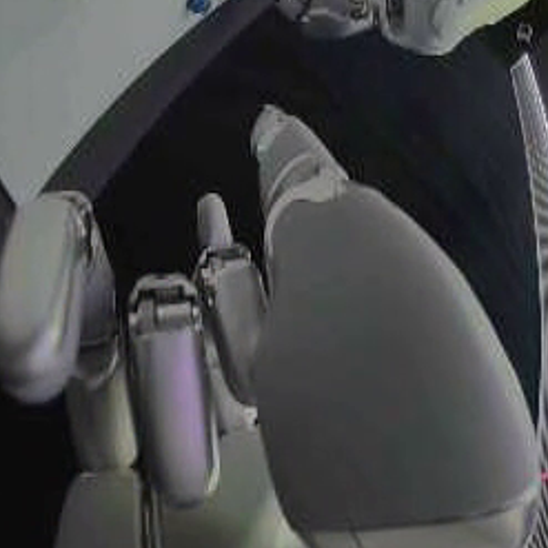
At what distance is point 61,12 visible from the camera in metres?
0.12

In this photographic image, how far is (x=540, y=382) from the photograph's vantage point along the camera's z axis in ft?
3.44

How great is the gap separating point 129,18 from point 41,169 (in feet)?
0.39

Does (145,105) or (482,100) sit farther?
(482,100)

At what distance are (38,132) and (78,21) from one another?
0.07m

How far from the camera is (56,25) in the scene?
131 millimetres

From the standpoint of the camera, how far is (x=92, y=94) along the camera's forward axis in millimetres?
207

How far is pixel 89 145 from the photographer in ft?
0.83

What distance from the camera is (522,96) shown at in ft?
5.86

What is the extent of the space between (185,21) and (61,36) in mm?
176

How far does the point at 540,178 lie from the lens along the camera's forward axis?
142.5cm

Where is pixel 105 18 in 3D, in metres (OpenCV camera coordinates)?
(-0.127, -0.145, 0.169)

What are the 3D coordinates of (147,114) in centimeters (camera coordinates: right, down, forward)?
(-16.2, -15.8, 34.0)

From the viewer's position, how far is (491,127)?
143.4 cm

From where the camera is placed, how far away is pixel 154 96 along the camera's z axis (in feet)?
1.08

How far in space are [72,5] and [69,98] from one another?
0.06m

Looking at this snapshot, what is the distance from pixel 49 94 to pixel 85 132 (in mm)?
66

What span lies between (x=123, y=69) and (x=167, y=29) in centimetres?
6.5

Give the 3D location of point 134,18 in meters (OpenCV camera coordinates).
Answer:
(-0.121, -0.166, 0.200)
